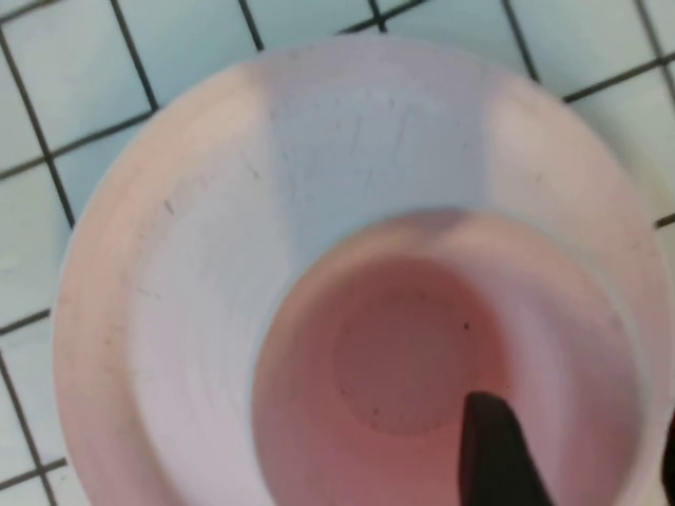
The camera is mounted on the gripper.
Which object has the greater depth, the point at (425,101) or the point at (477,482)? the point at (425,101)
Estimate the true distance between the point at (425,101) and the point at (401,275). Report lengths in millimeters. 60 mm
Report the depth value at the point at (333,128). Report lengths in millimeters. 218 mm
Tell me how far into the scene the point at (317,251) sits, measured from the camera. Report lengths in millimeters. 220 mm
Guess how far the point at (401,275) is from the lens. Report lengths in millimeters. 220 mm
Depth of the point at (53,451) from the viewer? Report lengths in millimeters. 229 mm
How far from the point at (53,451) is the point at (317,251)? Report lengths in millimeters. 118 mm
